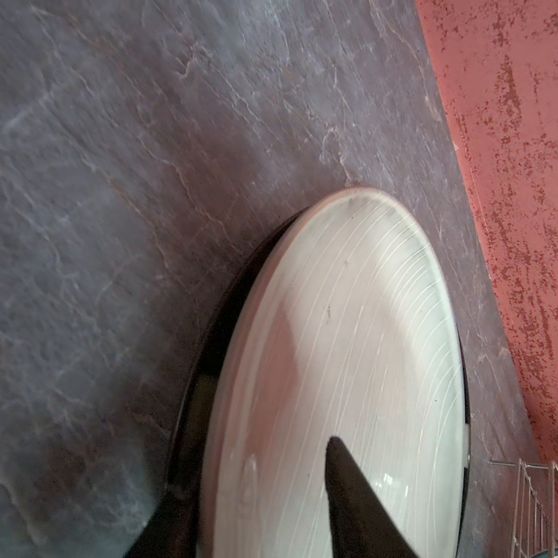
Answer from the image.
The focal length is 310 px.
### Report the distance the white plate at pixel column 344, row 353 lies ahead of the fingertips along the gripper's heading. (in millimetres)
64 mm

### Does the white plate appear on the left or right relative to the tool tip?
right

